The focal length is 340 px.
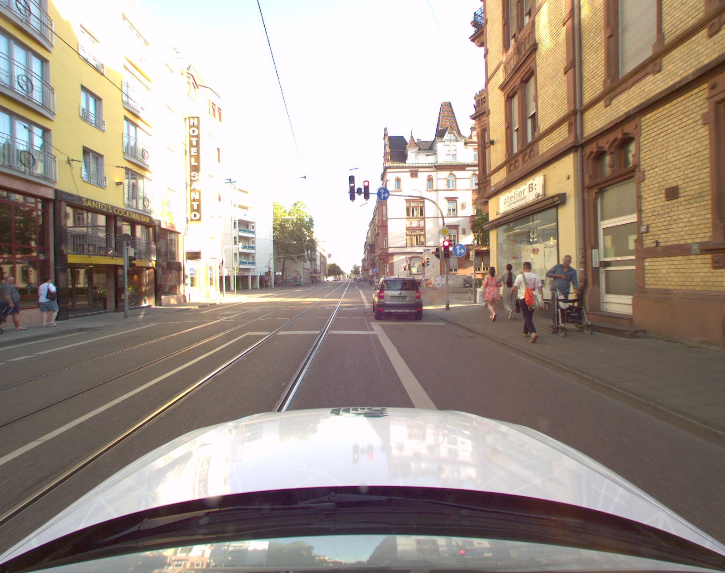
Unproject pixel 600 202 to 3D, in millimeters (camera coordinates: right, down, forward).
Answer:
(5847, -2037, 8568)

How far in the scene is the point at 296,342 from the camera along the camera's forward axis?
8.57m

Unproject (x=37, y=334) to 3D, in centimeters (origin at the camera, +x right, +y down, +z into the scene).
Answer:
(-1098, 158, 1137)

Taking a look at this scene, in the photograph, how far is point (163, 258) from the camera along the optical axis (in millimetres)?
22295

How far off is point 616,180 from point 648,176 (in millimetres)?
938

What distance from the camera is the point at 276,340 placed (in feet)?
29.2

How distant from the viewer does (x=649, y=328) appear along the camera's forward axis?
698 centimetres

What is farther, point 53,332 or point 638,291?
point 53,332

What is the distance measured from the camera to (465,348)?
25.7 ft

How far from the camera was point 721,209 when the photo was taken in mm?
5681

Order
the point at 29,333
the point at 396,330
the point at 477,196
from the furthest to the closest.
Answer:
the point at 477,196, the point at 29,333, the point at 396,330

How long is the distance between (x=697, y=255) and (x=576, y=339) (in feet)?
8.05

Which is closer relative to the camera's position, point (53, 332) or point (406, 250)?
point (53, 332)

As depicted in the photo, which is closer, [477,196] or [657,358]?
[657,358]

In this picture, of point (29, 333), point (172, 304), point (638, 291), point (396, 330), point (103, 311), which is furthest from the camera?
point (172, 304)

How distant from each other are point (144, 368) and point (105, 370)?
0.71 m

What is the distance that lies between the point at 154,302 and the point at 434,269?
1431 inches

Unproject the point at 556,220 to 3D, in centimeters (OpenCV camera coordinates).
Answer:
(538, -183, 964)

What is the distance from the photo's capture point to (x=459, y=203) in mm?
48436

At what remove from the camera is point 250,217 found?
2379 inches

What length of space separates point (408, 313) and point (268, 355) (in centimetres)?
665

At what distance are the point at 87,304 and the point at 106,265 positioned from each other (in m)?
3.90

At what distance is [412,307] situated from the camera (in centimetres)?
1245
